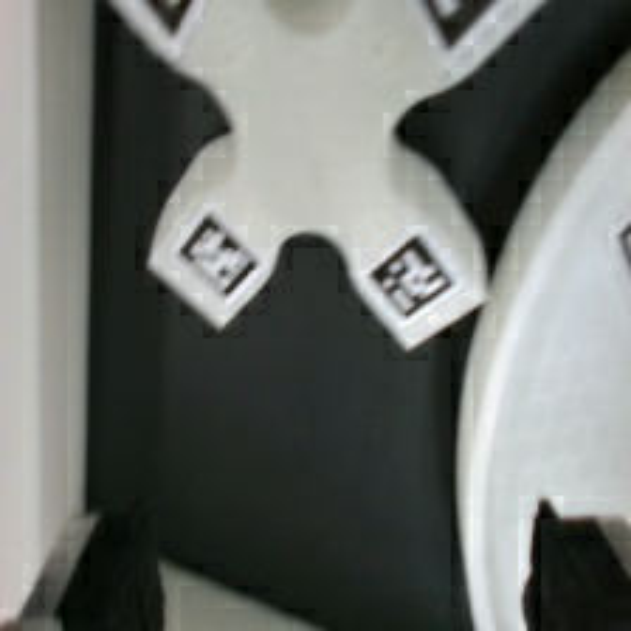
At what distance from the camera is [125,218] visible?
16.9 cm

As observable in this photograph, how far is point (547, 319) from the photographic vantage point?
16.0 cm

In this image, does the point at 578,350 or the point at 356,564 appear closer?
the point at 578,350

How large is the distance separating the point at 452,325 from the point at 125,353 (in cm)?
13.0

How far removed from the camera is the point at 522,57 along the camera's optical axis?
5.85 inches

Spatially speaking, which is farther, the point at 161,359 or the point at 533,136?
the point at 161,359

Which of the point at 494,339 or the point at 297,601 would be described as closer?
the point at 494,339

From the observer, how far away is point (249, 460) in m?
0.187

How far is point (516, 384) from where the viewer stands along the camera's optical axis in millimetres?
166

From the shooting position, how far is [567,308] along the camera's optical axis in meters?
0.159

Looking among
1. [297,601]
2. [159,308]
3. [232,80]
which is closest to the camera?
[232,80]

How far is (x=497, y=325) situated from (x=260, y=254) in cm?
8.8

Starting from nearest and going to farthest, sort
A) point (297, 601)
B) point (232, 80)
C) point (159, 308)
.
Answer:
point (232, 80)
point (159, 308)
point (297, 601)

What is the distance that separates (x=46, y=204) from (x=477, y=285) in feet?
0.500

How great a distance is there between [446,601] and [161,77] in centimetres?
16.6

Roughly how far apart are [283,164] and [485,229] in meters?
0.074

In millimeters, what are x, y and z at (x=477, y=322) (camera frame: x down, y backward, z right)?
(3, -169, 60)

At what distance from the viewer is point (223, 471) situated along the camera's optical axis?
0.190m

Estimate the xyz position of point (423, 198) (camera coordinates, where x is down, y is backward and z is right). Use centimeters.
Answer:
(-2.2, -15.8, 3.7)

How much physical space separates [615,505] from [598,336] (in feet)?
0.143

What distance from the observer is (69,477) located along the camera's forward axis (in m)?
0.191

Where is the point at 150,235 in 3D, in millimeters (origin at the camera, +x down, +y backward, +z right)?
(-16, -169, -64)

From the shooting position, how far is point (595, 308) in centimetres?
15.9
